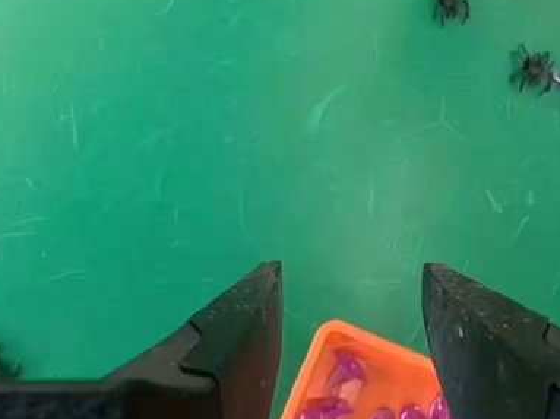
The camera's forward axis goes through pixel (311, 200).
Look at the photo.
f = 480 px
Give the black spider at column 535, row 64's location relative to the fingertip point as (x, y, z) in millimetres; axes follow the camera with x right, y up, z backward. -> (132, 104, -187)
